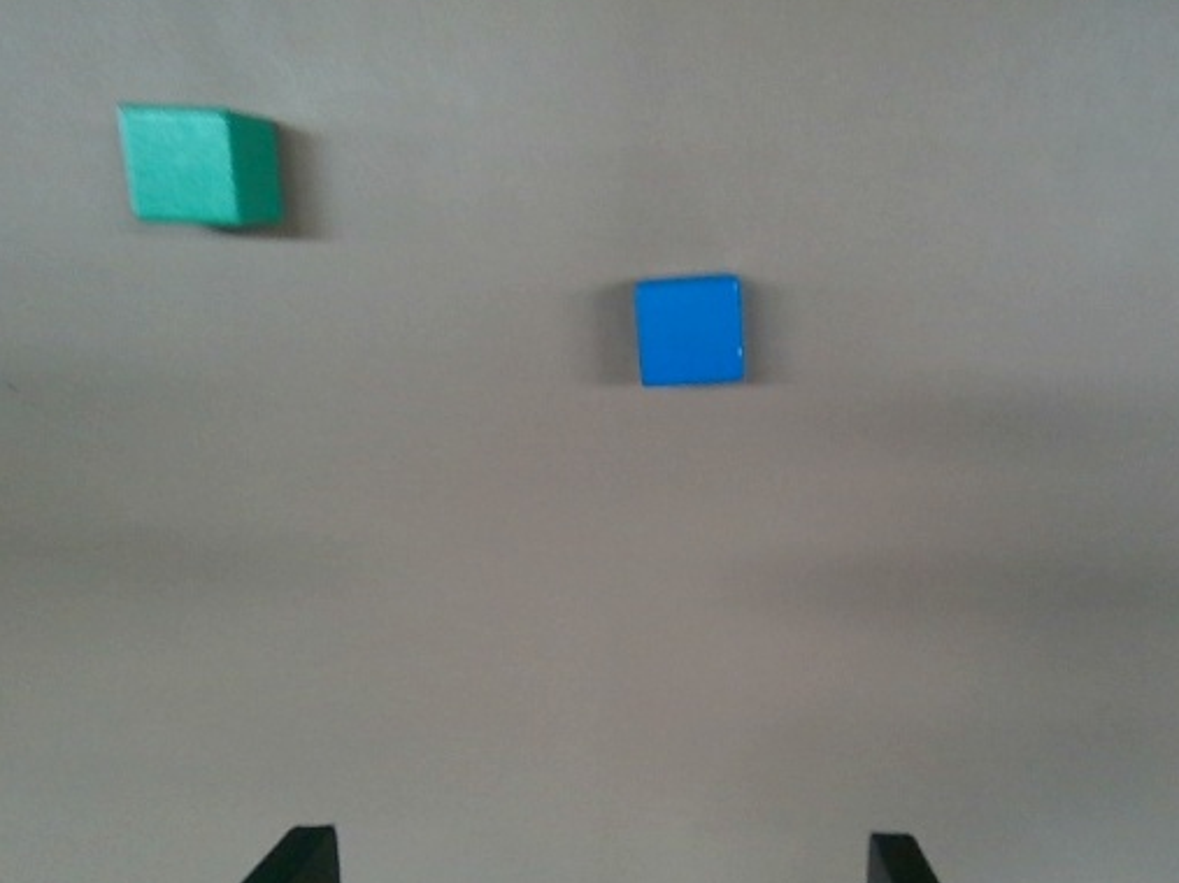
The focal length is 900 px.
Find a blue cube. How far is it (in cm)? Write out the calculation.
Location: (691, 319)
Edges: (686, 278), (693, 385)
Apparent size = sqrt((693 - 686)**2 + (385 - 278)**2) = 107 px
True size ~ 5.0 cm
Depth = focal length * true size / apparent size = 900 * 5.0 / 107 = 42.1 cm
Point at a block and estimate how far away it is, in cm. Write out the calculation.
Location: (198, 163)
Edges: (201, 108), (201, 221)
Apparent size = 221 - 108 = 113 px
True size ~ 4.9 cm
Depth = focal length * true size / apparent size = 900 * 4.9 / 113 = 39.0 cm
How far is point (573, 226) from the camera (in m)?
0.458
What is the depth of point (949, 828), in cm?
57.7
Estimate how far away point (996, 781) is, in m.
0.565
